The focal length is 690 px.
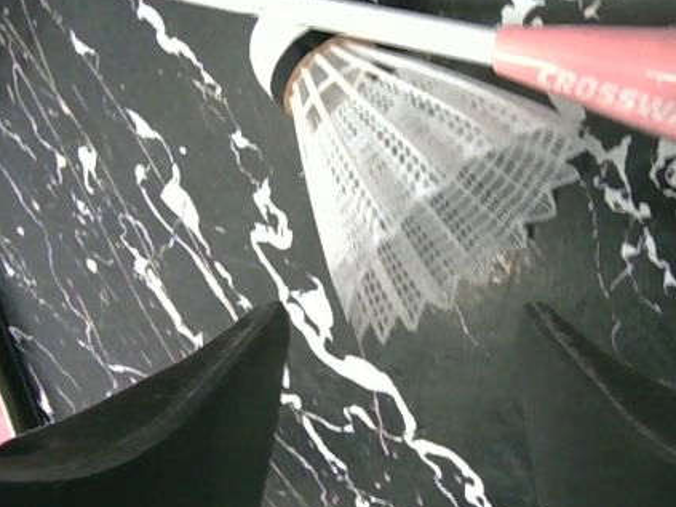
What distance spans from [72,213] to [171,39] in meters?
0.113

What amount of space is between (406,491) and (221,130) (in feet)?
0.469

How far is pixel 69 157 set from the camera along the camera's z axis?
0.278 metres

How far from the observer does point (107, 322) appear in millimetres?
324

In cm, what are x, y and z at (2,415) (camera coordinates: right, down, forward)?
(-19.6, 9.5, 43.0)

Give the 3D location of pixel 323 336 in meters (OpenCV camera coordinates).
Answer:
(-0.004, 0.028, 0.237)

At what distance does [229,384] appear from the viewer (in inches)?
4.13

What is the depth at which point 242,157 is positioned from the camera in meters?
0.218

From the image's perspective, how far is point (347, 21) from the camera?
0.472ft

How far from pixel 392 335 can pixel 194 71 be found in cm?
10.1

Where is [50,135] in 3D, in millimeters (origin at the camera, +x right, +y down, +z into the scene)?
(-111, -46, 278)

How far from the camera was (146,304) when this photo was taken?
0.973 ft

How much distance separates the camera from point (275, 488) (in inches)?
12.11

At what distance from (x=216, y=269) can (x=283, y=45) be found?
11.6cm

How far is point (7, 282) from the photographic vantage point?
0.368 m

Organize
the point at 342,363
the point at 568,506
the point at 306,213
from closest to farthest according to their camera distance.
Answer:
the point at 568,506
the point at 306,213
the point at 342,363

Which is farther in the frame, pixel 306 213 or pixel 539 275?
pixel 306 213

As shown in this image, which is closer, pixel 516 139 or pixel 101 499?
pixel 101 499

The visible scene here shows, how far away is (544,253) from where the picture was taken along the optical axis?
0.555 ft

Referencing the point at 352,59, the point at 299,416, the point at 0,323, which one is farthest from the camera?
the point at 0,323

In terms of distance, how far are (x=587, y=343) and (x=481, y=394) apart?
95 millimetres

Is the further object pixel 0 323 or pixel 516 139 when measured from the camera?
pixel 0 323

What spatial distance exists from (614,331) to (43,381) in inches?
13.11
